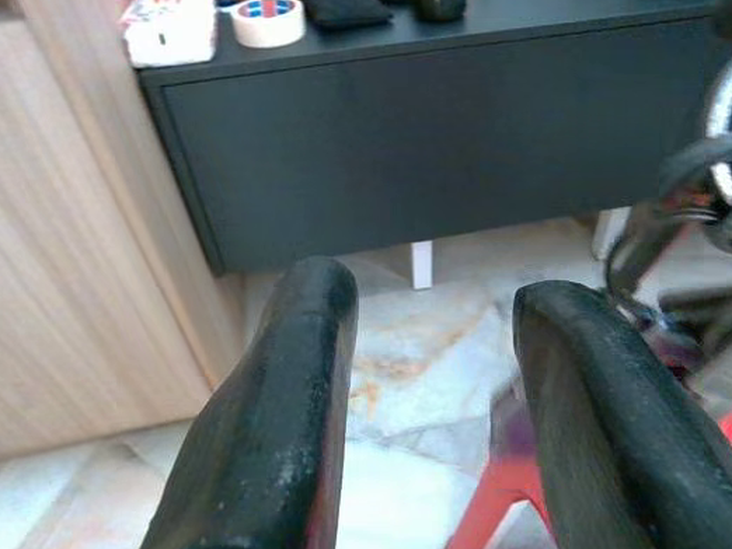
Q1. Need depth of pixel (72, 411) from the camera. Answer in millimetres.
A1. 817 mm.

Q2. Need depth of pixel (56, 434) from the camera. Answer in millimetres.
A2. 848 mm.

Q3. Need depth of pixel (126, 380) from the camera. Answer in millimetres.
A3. 792 mm.

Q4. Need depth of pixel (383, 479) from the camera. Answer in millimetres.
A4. 869 mm.

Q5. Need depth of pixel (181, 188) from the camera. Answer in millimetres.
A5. 785 mm.

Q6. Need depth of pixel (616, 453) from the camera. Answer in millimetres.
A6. 60 mm.

